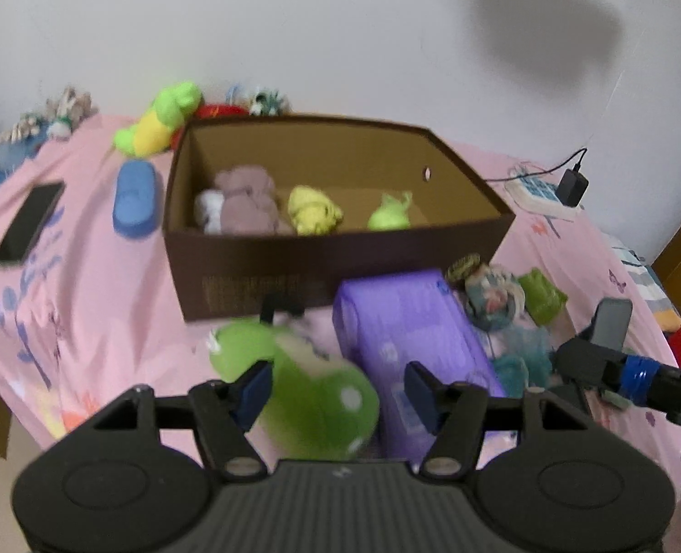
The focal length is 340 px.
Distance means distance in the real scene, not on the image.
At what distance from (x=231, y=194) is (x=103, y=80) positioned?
1.731 feet

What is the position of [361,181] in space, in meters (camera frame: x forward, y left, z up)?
(0.462, -0.028, 0.132)

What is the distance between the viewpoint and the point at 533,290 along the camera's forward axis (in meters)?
0.357

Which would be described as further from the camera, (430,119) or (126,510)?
(430,119)

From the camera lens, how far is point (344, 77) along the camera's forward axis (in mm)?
566

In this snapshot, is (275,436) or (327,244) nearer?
(275,436)

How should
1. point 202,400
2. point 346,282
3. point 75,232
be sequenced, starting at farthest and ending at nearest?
point 75,232 > point 346,282 > point 202,400

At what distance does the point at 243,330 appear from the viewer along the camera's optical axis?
22.3 centimetres

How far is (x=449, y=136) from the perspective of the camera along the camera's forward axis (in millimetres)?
675

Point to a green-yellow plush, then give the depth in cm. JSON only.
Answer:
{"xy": [160, 119], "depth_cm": 42.2}

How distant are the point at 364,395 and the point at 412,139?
35.9 centimetres

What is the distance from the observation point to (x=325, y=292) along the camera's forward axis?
11.14 inches

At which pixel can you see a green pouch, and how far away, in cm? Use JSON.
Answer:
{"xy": [541, 296], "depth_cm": 35.3}

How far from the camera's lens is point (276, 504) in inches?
1.87

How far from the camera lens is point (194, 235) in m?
0.205

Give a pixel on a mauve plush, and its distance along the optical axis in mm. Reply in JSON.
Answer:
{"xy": [247, 200], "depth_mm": 292}

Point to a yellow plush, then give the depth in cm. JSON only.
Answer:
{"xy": [314, 210], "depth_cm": 35.0}

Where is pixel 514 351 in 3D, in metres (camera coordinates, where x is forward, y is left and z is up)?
(0.280, -0.161, -0.069)

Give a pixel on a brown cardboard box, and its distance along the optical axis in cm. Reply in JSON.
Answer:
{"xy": [334, 255], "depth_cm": 24.6}

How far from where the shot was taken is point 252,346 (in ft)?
0.689

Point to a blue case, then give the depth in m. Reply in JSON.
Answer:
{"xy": [135, 196], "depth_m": 0.349}

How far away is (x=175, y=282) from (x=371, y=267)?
0.154 metres

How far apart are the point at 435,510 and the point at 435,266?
0.271 metres
